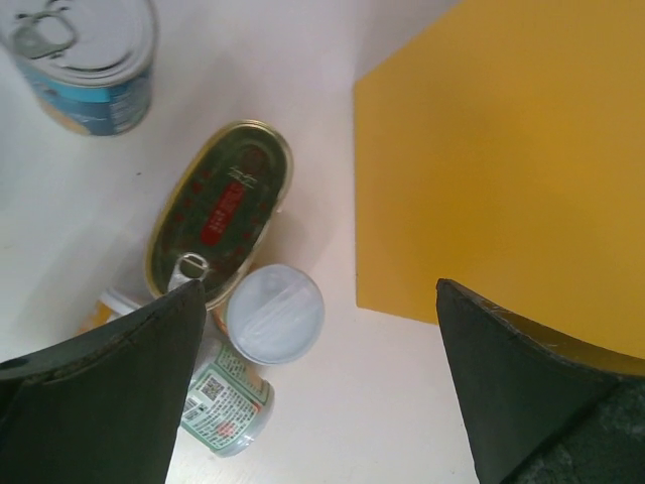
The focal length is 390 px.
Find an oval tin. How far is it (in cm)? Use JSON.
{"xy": [216, 216], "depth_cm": 27.9}
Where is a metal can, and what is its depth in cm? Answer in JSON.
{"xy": [84, 54], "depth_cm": 22.3}
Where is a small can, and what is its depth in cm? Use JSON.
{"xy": [229, 400], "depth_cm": 29.5}
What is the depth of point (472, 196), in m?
0.27
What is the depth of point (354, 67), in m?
0.43
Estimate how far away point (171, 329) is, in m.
0.12
